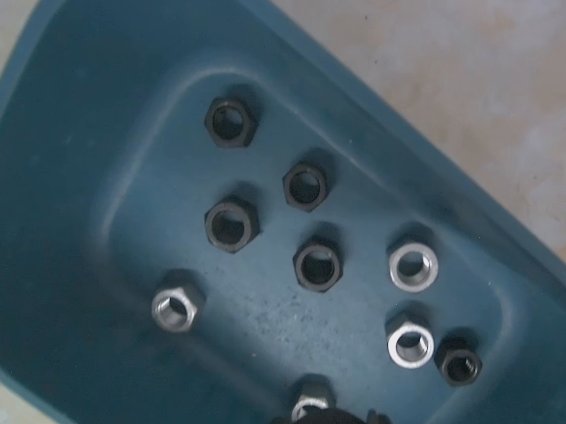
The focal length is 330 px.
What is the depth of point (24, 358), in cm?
13.6
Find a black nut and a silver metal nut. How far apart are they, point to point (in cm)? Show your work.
Black nut: at (229, 121), depth ≈ 16.3 cm
Silver metal nut: at (410, 340), depth ≈ 18.8 cm
Difference in the image plane ≈ 14.4 cm
Depth difference = 18.8 − 16.3 = 2.5 cm
Distance = √(difference in the image plane² + depth difference²) = √(14.4² + 2.5²) = 14.6 cm
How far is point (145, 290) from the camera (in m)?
0.19
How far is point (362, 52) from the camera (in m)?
0.16
